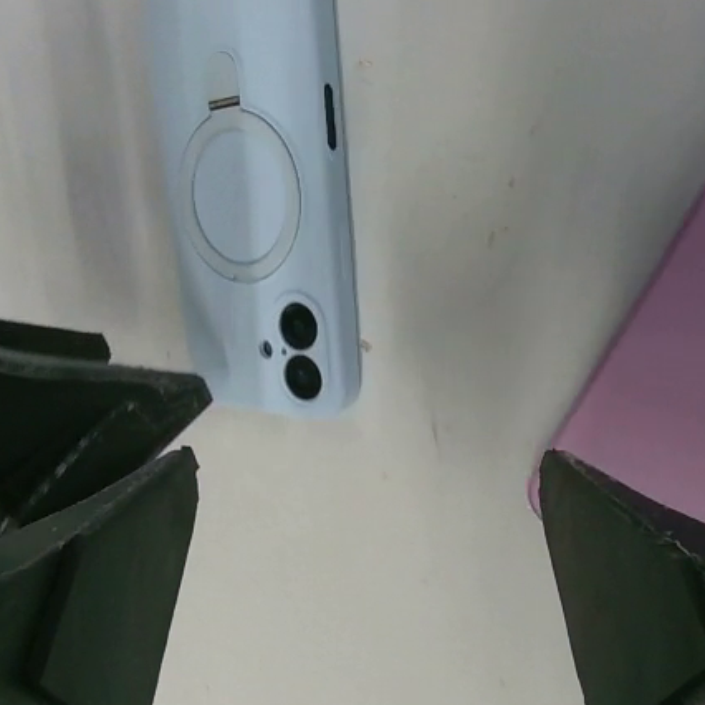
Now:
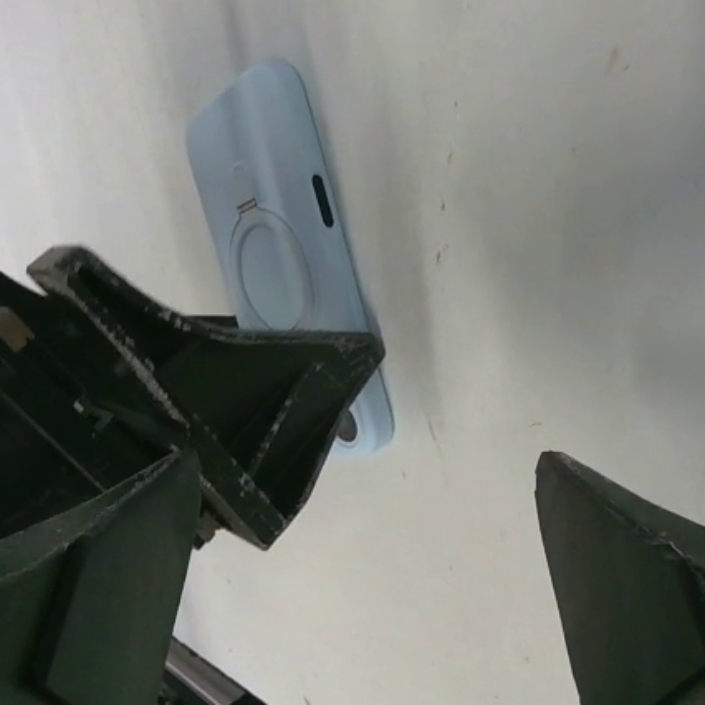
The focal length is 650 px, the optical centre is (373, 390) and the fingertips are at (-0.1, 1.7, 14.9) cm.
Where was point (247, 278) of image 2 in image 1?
[200, 197]
